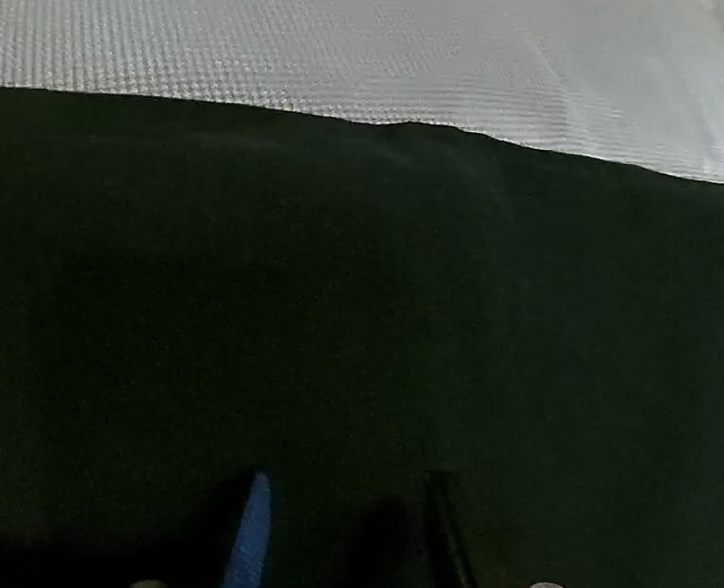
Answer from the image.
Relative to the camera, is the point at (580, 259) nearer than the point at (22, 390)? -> no
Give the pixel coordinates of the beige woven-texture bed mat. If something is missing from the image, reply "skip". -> (190, 0)
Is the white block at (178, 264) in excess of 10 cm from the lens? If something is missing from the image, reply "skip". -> skip
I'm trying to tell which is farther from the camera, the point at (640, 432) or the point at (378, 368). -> the point at (640, 432)
